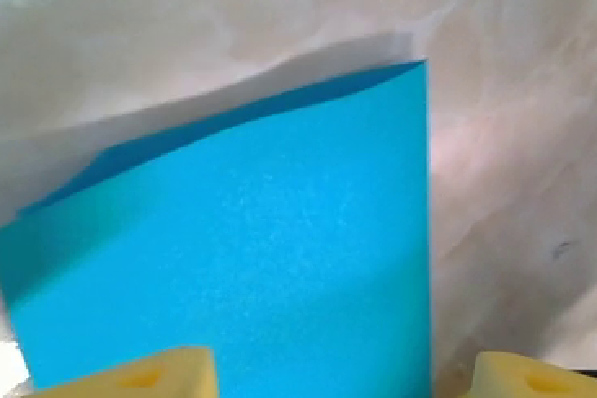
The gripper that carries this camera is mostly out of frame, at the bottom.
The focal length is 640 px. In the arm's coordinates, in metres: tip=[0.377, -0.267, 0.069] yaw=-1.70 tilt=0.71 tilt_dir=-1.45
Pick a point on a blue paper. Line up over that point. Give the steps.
Blue paper: pixel (258, 237)
Going straight down, the gripper lands at: (200, 267)
Offset right in the picture ~ 0.013 m
Offset up in the picture ~ 0.003 m
Picture right, in the arm's axes = (cos(yaw), sin(yaw)) = (cos(-1.70), sin(-1.70)) = (-0.129, -0.992)
Picture up, in the arm's axes = (-sin(yaw), cos(yaw)) = (0.992, -0.129)
Move = offset right * picture right + offset up * picture up = 0.013 * (-0.129, -0.992) + 0.003 * (0.992, -0.129) = (0.001, -0.013) m
Target = tip + move = (0.377, -0.267) + (0.001, -0.013) = (0.378, -0.280) m
Length of the move = sqrt(0.001**2 + (-0.013)**2) = 0.013 m
Lined up already (within 0.02 m)? 0.013 < 0.02, so yes
